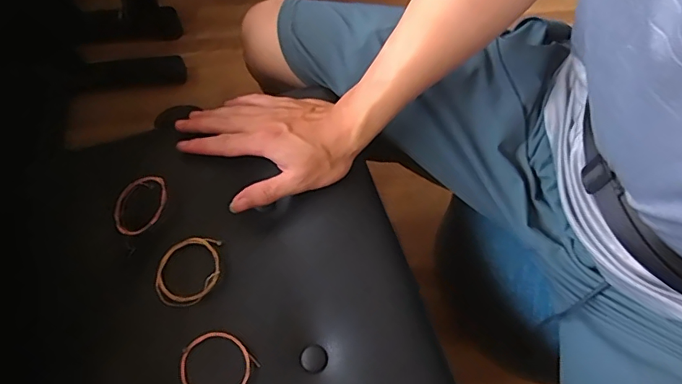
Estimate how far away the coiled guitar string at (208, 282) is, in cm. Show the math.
Endpoints: (188, 238), (188, 306)
True size ~ 5.7 cm
Size in the image = 306 - 238 = 68 px
Focal length ~ 500 px
Depth = focal length * true size / size in the image = 500 * 5.7 / 68 = 41.9 cm
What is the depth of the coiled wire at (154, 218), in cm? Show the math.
Endpoints: (140, 177), (140, 234)
True size ~ 5.0 cm
Size in the image = 234 - 177 = 57 px
Depth = focal length * true size / size in the image = 500 * 5.0 / 57 = 43.9 cm
